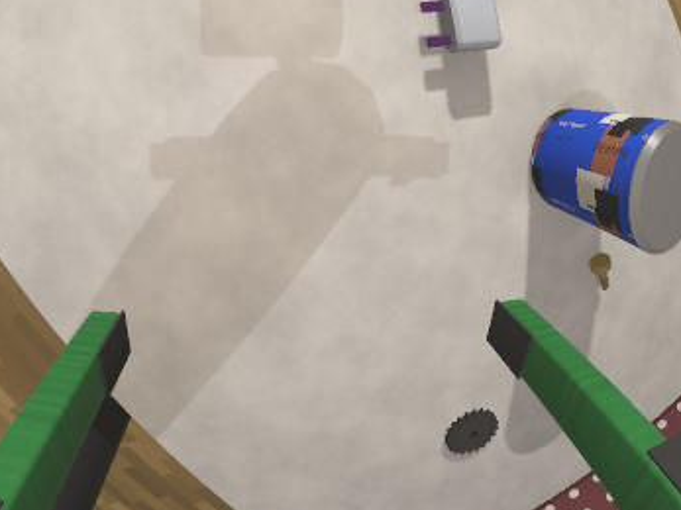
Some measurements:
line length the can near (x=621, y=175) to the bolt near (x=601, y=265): 14 centimeters
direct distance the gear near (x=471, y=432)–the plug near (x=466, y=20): 33 centimeters
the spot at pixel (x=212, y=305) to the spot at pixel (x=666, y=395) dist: 56 centimeters
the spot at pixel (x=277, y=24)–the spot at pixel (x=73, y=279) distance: 23 centimeters
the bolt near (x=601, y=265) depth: 32 centimeters
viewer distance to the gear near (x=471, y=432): 37 centimeters
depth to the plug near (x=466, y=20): 22 centimeters
